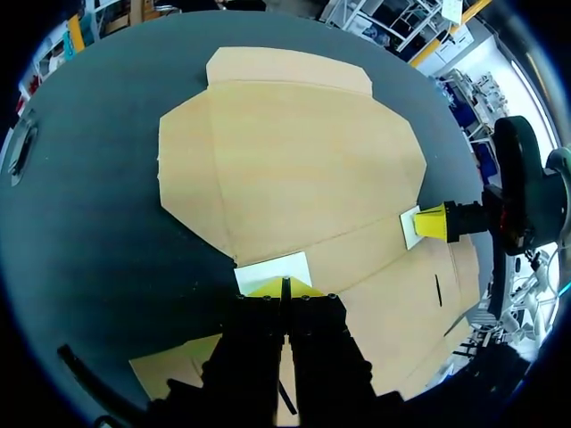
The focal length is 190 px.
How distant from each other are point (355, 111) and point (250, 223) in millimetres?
151

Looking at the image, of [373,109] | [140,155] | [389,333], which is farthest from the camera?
[373,109]

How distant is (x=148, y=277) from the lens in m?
0.08

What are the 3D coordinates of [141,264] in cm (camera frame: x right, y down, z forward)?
(-8.6, 3.3, 8.3)

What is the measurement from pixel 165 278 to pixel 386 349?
0.18m

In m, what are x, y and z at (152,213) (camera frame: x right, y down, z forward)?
(-0.081, 0.003, 0.092)

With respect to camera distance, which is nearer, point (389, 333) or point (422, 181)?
point (389, 333)

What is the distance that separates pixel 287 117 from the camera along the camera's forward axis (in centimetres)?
13.3

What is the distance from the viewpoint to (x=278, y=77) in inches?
5.61

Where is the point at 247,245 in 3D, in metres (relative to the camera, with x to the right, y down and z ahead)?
(-0.022, 0.021, 0.104)

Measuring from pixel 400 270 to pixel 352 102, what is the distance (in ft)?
0.55

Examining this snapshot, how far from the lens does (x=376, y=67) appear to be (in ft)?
0.75

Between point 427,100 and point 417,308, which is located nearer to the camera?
point 417,308

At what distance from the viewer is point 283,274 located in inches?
4.21

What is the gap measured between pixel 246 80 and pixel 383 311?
0.22 m

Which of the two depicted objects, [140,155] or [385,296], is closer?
[140,155]

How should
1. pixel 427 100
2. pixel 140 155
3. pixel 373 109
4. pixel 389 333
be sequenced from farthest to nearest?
pixel 427 100 → pixel 373 109 → pixel 389 333 → pixel 140 155

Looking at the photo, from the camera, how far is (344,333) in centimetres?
6.4

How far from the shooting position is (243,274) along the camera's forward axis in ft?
0.33

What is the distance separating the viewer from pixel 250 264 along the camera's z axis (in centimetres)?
10.2

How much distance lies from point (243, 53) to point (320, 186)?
0.14 m

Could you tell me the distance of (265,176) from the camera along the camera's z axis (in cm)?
11.6

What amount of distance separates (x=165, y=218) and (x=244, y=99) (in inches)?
4.09
